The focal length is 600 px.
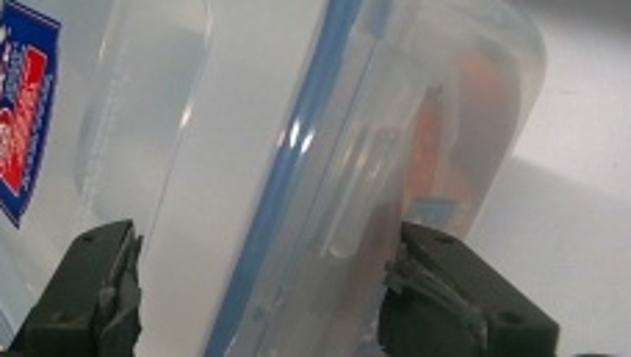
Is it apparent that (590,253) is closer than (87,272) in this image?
No

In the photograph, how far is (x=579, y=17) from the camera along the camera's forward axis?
183 mm

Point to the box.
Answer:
(178,84)

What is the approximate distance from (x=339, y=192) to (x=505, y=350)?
3.0 centimetres

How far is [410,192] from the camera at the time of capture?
4.01 inches

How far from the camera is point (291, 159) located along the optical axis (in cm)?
7.9

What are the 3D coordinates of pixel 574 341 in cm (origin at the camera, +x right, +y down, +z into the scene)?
(5.8, 3.8, 14.6)

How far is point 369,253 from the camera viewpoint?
9.9cm

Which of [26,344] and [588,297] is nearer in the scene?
[26,344]

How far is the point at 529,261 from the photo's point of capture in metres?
0.16

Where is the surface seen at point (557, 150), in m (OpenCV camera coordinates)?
(0.061, -0.007, 0.169)

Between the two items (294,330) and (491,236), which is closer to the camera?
(294,330)

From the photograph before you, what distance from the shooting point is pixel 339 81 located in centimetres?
7.9

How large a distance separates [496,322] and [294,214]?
28mm

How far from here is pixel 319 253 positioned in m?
0.09

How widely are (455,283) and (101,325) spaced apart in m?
0.05

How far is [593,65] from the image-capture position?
17.6 cm
